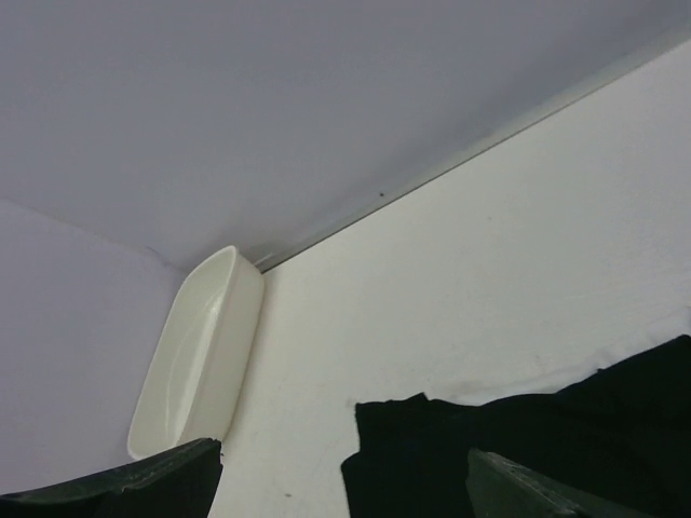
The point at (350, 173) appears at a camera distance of 53.2 centimetres.
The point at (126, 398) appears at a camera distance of 78.6 centimetres.
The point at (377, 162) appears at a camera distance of 49.6 centimetres.
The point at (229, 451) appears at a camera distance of 56.0 centimetres.
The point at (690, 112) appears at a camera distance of 26.0 centimetres.
